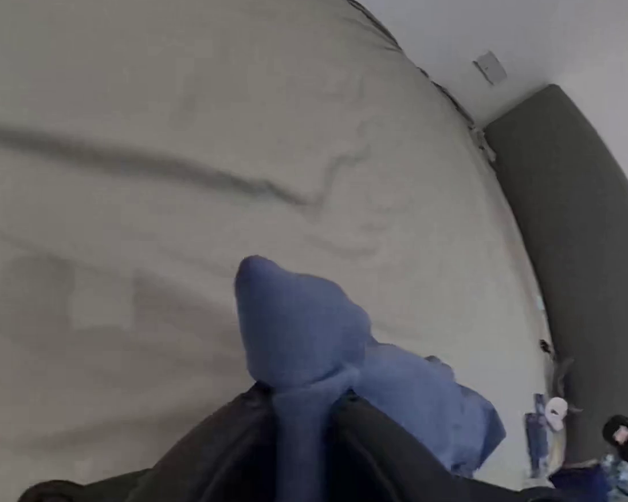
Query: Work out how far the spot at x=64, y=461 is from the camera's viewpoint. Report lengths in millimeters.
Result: roughly 118 millimeters
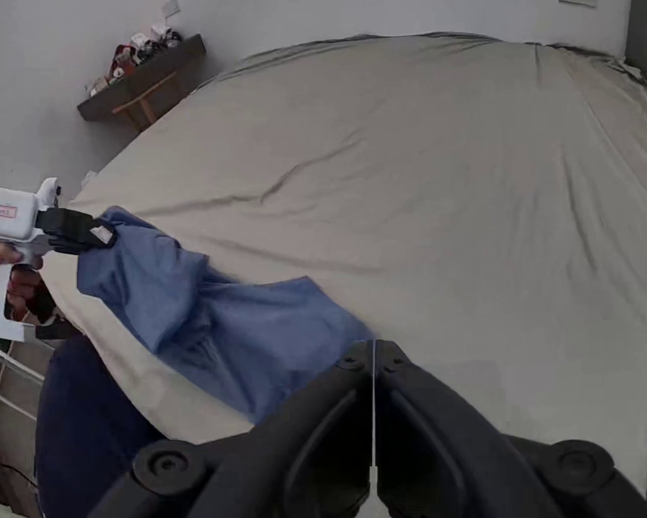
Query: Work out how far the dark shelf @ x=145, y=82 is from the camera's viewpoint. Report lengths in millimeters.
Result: roughly 1220 millimeters
